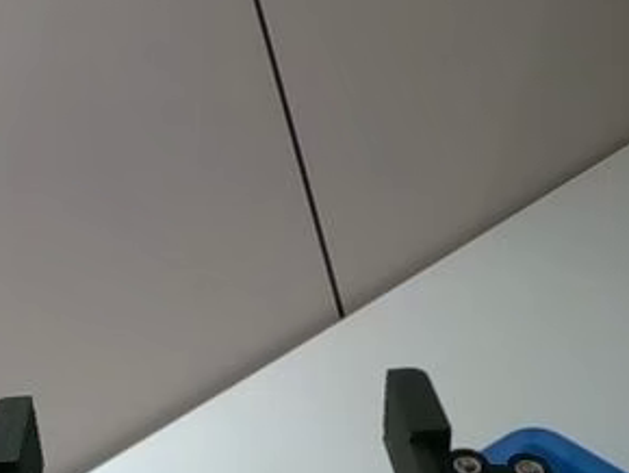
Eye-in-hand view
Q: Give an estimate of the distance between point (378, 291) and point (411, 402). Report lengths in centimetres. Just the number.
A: 47.3
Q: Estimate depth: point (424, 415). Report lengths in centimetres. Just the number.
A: 17.6
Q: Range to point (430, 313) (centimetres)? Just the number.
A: 61.5
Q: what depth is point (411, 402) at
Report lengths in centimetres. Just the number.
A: 17.8
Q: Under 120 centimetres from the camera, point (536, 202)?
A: Yep.
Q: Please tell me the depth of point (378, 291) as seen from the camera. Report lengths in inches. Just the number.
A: 25.6
